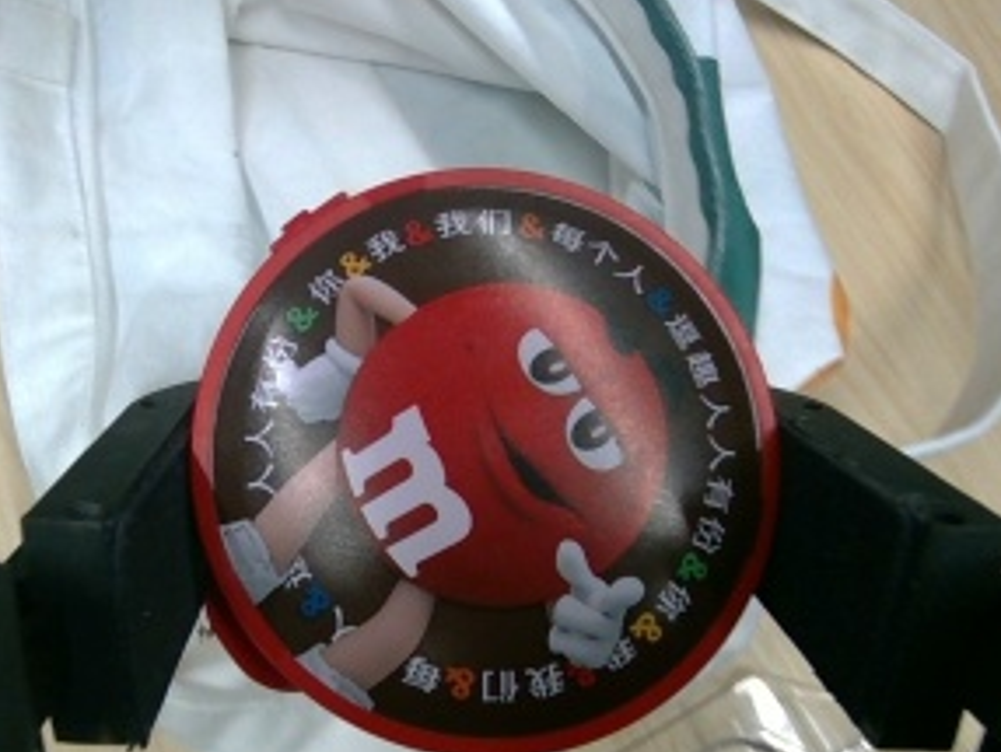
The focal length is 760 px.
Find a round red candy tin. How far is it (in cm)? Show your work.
Location: (481, 431)
Edges: (197, 463), (775, 463)
Apparent span = 775 - 197 = 578 px
Actual span ≈ 6.1 cm
Distance from the camera = focal length · actual span / apparent span = 760 · 6.1 / 578 = 8.0 cm
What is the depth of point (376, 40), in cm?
29.3
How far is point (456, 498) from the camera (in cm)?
7.9
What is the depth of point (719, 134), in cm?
20.1
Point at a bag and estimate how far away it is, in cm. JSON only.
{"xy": [208, 92], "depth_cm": 27.6}
